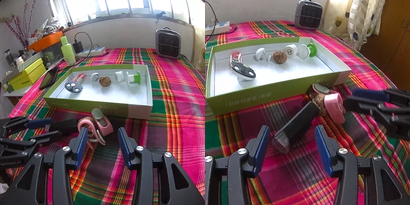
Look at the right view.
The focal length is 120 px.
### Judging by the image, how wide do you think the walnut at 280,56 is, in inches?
Around 1.2 inches, I'd say.

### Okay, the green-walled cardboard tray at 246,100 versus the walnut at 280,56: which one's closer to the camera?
The green-walled cardboard tray is in front.

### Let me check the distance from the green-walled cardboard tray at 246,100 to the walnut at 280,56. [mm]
Around 117 millimeters, point to point.

